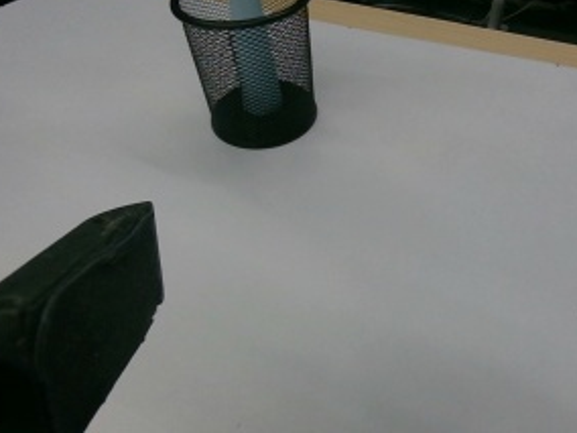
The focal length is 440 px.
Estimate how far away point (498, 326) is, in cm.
22.0
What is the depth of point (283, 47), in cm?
27.5
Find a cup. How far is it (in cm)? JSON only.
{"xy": [250, 51], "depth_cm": 26.6}
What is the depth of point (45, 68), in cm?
41.7
